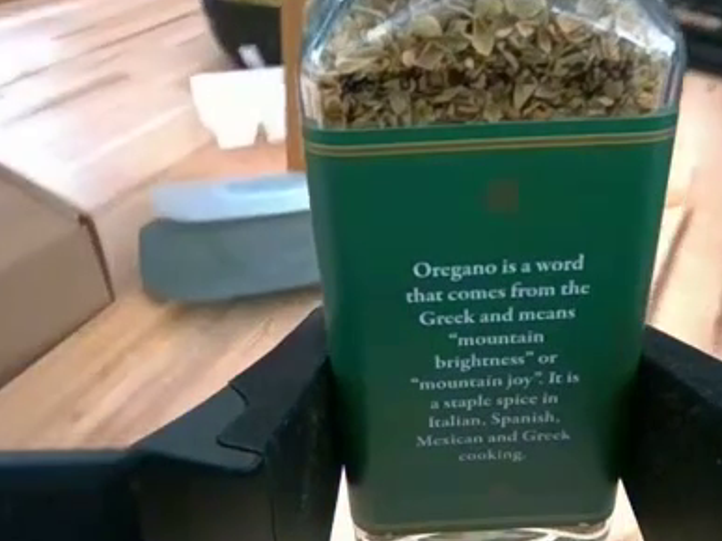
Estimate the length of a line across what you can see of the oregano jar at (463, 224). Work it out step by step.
Real size ≈ 4.1 cm
Edge pixels: (314, 233), (660, 213)
Apparent size = √((660 − 314)² + (233 − 213)²) = 347 px
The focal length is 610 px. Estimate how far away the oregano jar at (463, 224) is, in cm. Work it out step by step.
Depth = focal length × real size ÷ apparent size = 610 × 4.1 ÷ 347 = 7.2 cm
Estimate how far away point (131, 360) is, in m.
0.243
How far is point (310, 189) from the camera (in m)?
0.072
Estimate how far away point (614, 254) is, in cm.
7.1
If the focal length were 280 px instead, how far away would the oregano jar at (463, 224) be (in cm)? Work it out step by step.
Depth = focal length × real size ÷ apparent size = 280 × 4.1 ÷ 347 = 3.3 cm
